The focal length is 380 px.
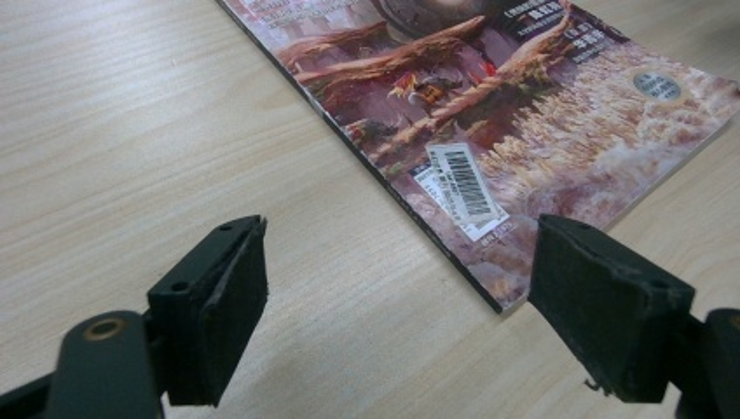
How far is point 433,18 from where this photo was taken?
21.9 centimetres

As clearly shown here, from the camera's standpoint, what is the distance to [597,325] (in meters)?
0.07

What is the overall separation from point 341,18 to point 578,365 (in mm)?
202

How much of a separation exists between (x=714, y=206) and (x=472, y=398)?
0.476 ft

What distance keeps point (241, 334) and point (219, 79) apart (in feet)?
0.49

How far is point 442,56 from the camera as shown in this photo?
201 mm

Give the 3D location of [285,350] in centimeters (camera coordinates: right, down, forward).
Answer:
(-2.8, 4.6, 12.5)

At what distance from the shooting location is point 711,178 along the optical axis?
0.581 feet

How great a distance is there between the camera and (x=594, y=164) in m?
0.17

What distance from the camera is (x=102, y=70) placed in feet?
0.61

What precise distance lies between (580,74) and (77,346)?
0.23 metres

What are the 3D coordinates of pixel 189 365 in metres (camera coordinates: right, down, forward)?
(-0.032, 0.028, 0.066)

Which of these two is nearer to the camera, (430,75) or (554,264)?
(554,264)

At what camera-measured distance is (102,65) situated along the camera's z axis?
18.7 centimetres

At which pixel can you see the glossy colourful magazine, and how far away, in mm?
[524, 114], 183 mm

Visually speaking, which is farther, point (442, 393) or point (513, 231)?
point (513, 231)

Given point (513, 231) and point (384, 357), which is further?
point (513, 231)

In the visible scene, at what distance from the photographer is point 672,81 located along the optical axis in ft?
0.67
